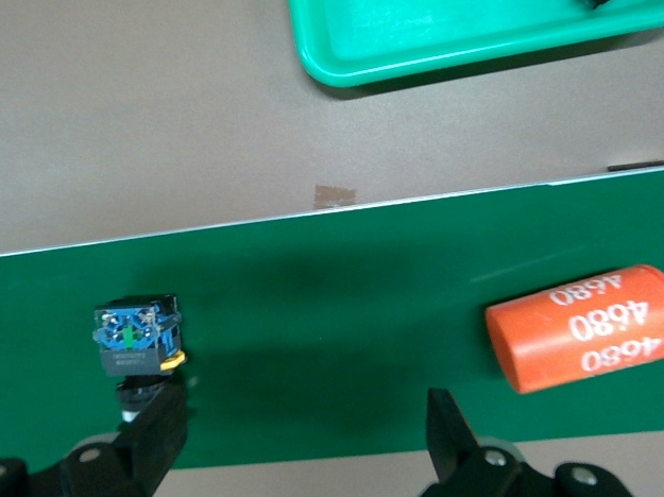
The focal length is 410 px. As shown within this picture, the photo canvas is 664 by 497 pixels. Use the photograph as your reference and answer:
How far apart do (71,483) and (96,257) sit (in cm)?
17.0

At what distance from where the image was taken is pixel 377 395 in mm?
240

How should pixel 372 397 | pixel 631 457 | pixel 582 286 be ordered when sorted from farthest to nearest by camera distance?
pixel 631 457
pixel 372 397
pixel 582 286

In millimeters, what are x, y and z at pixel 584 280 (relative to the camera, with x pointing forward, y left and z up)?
(216, -135, -17)

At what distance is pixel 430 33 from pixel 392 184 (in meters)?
0.103

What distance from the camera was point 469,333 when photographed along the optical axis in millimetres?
231

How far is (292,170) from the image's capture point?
0.971 feet

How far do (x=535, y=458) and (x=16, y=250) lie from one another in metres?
0.437

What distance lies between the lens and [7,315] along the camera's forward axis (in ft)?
0.818

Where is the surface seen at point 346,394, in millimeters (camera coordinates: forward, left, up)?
(242, -9, -86)

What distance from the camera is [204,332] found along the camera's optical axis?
242 mm

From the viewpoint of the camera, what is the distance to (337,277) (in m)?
0.232

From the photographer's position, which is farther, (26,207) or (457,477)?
(26,207)

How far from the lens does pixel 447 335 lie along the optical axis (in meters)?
0.232

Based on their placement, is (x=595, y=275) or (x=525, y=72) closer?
(x=595, y=275)

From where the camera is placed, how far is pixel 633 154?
0.275m

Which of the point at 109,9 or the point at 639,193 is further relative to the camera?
the point at 109,9

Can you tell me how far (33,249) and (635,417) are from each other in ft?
1.403

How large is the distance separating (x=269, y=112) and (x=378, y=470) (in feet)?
0.948

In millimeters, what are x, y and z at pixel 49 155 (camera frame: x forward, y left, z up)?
(309, 212, 70)

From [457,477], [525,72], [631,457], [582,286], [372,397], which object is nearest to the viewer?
[457,477]

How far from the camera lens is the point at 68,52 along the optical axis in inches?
11.65

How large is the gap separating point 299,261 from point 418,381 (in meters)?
0.098
